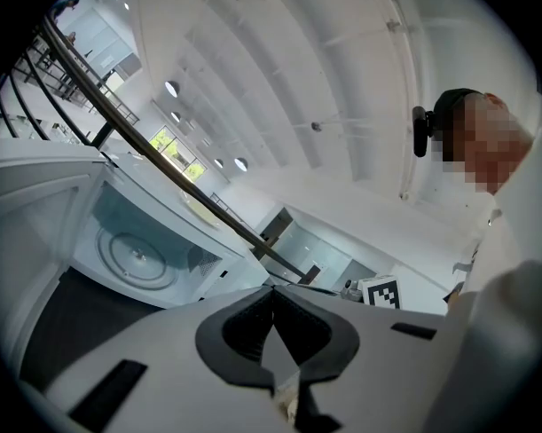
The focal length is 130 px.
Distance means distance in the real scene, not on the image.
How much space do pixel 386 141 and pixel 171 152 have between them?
8172mm

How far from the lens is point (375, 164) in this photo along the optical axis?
2371mm

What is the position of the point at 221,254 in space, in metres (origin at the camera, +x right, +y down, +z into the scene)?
(-0.113, 0.085, 0.290)

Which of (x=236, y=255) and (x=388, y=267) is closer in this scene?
(x=236, y=255)

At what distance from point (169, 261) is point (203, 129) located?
7011 millimetres

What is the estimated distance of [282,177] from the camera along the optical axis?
15.831 feet

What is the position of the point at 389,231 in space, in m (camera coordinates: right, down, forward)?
(2.303, 0.270, 2.104)

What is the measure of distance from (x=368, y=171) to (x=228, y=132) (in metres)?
5.387

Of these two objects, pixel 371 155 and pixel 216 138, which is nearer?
pixel 371 155

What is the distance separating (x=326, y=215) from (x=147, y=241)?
3265mm

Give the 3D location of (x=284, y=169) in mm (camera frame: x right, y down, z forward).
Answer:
(503, -1781, 4992)

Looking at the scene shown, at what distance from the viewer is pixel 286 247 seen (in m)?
5.353

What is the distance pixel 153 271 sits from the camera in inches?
10.75

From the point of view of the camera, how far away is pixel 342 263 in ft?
13.035

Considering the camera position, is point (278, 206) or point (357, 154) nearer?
point (357, 154)

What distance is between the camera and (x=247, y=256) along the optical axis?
34.8 cm

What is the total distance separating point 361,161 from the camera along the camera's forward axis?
259.2cm

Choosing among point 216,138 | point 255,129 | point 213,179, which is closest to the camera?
point 255,129

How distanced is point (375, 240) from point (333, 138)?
7.776ft

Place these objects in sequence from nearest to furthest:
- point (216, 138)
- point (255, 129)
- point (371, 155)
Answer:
point (371, 155), point (255, 129), point (216, 138)

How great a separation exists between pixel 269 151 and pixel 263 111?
4.835ft

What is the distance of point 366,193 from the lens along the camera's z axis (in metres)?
2.790

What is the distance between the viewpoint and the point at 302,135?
321.4cm
